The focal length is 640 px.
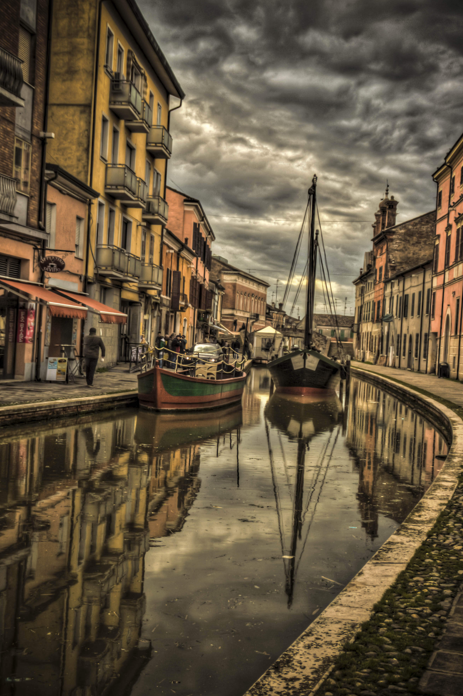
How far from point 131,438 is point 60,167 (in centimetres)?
1250

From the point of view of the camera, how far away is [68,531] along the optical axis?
593cm

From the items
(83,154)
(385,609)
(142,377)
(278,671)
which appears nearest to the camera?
(278,671)

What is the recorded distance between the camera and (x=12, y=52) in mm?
17776

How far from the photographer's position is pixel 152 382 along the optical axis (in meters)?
15.9

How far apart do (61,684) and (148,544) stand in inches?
95.3

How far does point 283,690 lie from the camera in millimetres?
3036

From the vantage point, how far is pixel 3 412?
473 inches

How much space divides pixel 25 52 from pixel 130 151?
11.2m

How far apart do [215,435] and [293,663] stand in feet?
31.8

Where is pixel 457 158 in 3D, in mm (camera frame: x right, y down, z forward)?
(12153, -10160, 34266)

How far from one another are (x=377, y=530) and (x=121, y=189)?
22.2 m

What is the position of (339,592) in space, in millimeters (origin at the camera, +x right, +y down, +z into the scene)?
(783, 1779, 4618)

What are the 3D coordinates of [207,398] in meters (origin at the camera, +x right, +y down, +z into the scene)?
(-0.66, 1.39, 17.43)

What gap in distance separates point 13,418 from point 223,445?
13.6ft

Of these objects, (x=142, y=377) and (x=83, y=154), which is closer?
(x=142, y=377)

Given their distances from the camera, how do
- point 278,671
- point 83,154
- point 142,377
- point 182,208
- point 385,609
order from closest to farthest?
point 278,671
point 385,609
point 142,377
point 83,154
point 182,208

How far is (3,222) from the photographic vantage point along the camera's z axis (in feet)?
54.8

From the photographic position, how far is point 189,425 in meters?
14.2

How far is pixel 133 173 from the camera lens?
91.1 ft

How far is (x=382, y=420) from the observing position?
17235mm

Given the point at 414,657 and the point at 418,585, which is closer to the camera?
the point at 414,657

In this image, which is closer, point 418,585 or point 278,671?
point 278,671
